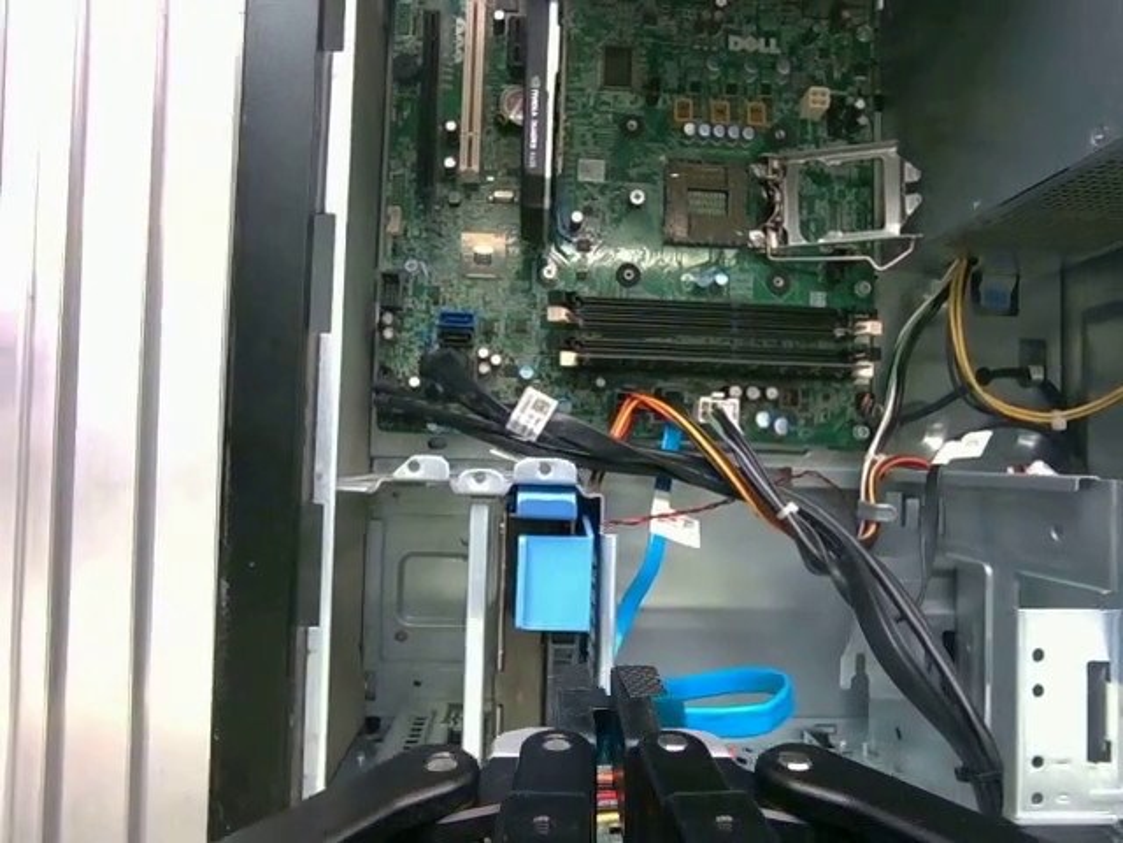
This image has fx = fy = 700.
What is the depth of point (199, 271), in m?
0.348
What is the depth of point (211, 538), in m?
0.343
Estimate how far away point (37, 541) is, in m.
0.338
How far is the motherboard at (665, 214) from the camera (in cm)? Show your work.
Real span: about 23.9 cm
Edge pixels: (387, 198), (883, 227)
Apparent span = sqrt((883 - 387)^2 + (227 - 198)^2) = 497 px
Depth = focal length * real span / apparent span = 700 * 23.9 / 497 = 33.7 cm
